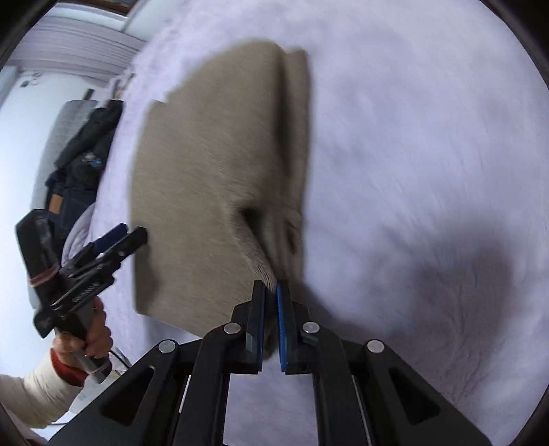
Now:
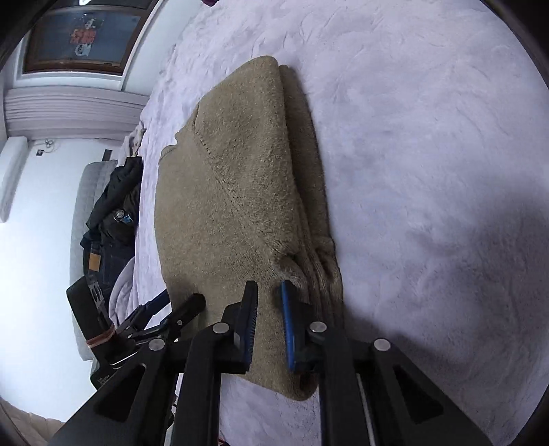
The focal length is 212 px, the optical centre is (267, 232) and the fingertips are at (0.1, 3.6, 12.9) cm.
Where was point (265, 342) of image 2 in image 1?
[206, 288]
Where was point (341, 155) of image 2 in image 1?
[334, 144]
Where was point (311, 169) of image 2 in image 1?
[297, 147]
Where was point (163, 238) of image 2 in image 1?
[130, 188]
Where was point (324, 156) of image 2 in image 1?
[316, 139]
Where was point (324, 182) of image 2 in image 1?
[308, 161]
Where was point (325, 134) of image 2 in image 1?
[322, 120]
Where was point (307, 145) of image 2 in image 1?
[302, 125]
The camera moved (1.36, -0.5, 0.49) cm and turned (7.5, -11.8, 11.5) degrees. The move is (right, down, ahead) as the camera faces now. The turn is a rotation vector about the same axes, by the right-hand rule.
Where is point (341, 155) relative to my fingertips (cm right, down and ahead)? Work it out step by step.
Match in image 1: (334, 144)
Lens distortion: too large to triangulate
Depth ≈ 11.5 cm
Right of the camera ≈ 4.5 cm
Down from the camera ≈ -4.6 cm
Offset = (right, down, depth) - fingertips = (4.5, -4.6, 11.5) - (0.1, 3.6, 12.9) = (4.4, -8.2, -1.4) cm
Would the fingertips close on that exact spot? no
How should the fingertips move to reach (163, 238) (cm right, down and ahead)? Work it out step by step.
Match in image 1: (130, 188)
Lens distortion: too large to triangulate
Depth ≈ 23.2 cm
Right of the camera ≈ -12.4 cm
Down from the camera ≈ 0.8 cm
Offset = (right, down, depth) - fingertips = (-12.4, 0.8, 23.2) - (0.1, 3.6, 12.9) = (-12.5, -2.8, 10.3) cm
Would the fingertips close on that exact spot? no
